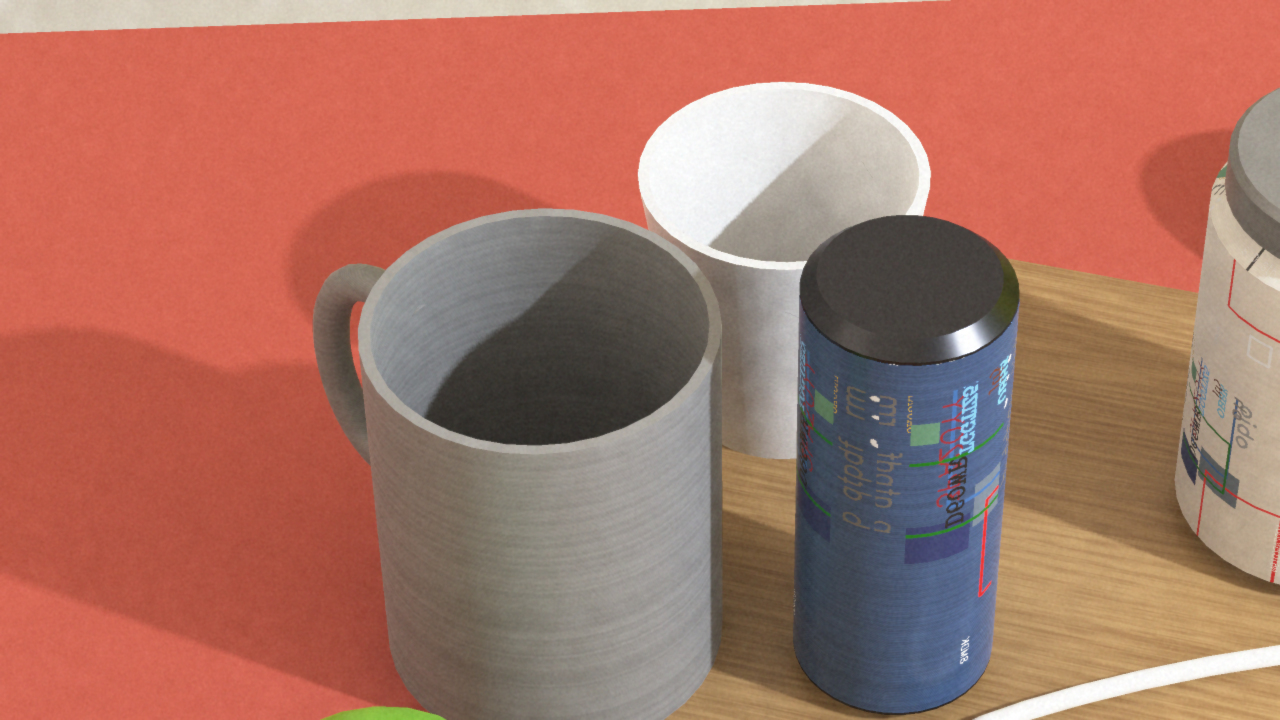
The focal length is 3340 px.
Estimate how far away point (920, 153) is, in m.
0.92
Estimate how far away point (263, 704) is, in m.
0.89
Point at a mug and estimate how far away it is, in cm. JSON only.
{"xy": [542, 529], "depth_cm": 81.4}
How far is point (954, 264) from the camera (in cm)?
80.6
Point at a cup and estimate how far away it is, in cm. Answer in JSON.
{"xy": [773, 208], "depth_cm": 96.2}
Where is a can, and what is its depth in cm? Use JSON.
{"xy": [901, 460], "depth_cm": 80.9}
